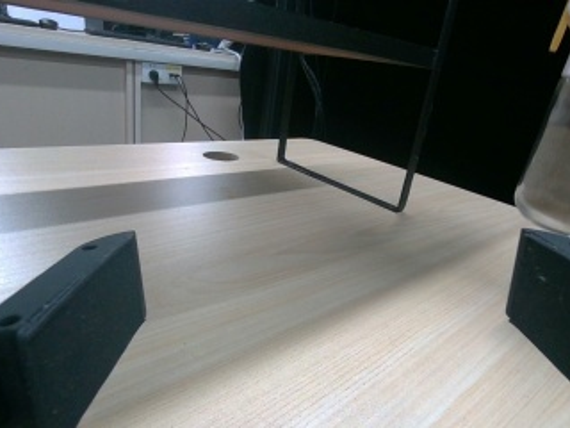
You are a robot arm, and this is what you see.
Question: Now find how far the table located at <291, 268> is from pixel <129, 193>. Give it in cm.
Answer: About 22.5 cm.

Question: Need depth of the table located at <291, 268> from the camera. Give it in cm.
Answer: About 32.1 cm.

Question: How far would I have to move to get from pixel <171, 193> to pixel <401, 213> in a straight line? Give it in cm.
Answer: About 28.2 cm.

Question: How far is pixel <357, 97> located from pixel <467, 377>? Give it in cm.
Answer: About 136.0 cm.

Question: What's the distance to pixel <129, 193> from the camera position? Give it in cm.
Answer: About 43.8 cm.

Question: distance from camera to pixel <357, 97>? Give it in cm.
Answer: About 146.0 cm.

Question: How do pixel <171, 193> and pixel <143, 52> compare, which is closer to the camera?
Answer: Pixel <171, 193>.

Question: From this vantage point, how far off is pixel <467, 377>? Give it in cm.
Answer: About 22.2 cm.

